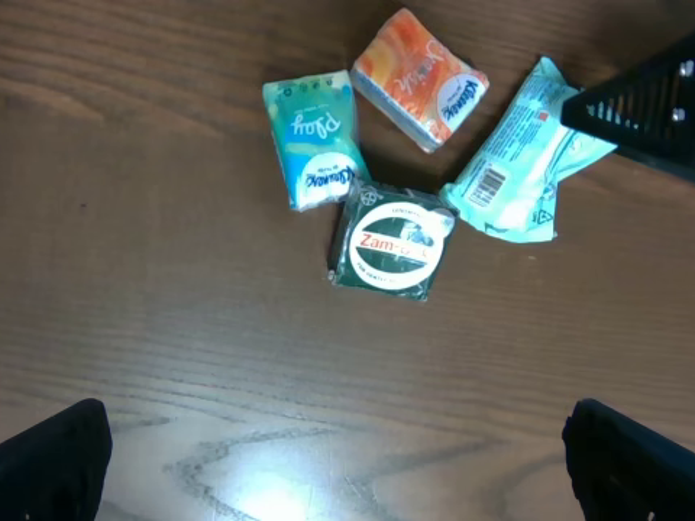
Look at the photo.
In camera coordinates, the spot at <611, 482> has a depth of 7.7 centimetres.
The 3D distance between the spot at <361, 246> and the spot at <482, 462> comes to 17.7 centimetres.
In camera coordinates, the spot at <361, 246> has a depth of 28.0 centimetres.
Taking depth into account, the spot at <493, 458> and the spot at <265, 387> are 16.5 centimetres apart.
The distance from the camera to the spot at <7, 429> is 28.0 centimetres.
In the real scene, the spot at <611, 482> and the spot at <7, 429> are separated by 33.0 centimetres, point to point.
